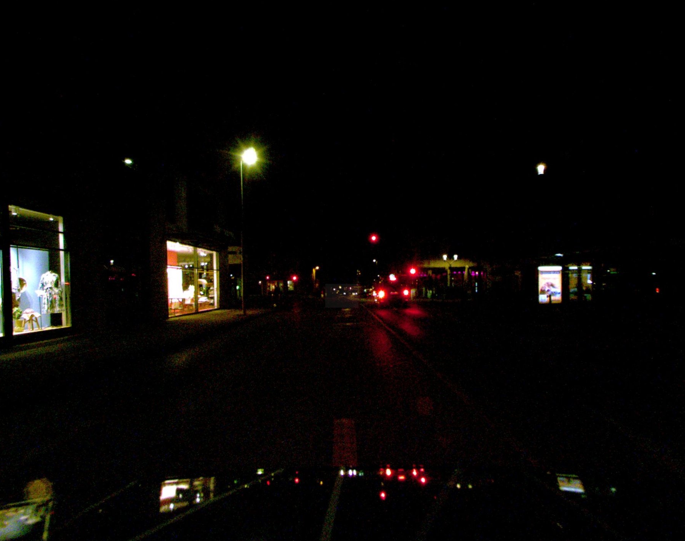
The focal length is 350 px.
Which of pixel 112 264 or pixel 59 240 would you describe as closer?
pixel 59 240

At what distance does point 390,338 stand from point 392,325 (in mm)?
3113

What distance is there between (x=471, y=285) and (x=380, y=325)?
88.3 feet

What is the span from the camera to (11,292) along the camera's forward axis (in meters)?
9.05

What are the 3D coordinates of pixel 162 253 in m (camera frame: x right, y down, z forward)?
(-7.73, -0.70, 15.33)

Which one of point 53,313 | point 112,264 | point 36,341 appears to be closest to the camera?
point 36,341

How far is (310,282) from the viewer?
62.6m

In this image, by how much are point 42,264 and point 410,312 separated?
627 inches

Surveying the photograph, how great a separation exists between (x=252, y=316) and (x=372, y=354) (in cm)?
1110

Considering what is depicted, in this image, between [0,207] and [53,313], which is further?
[53,313]

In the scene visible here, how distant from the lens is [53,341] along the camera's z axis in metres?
9.67

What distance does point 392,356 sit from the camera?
800 centimetres

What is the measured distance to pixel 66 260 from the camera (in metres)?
10.3

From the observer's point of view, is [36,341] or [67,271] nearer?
[36,341]

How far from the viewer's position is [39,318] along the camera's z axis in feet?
33.3

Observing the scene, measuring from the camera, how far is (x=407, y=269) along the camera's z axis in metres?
45.9

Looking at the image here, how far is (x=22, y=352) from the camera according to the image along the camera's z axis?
8.46 metres

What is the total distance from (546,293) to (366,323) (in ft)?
31.9

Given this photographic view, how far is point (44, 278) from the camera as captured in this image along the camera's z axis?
996 cm

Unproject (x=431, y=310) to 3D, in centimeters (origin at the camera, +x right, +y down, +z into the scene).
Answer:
(546, 239, 2060)

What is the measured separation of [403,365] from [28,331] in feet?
34.3

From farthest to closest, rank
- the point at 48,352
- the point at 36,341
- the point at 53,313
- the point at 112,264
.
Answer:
the point at 112,264
the point at 53,313
the point at 36,341
the point at 48,352

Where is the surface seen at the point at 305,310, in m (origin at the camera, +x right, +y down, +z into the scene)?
(-2.30, 2.74, 23.26)
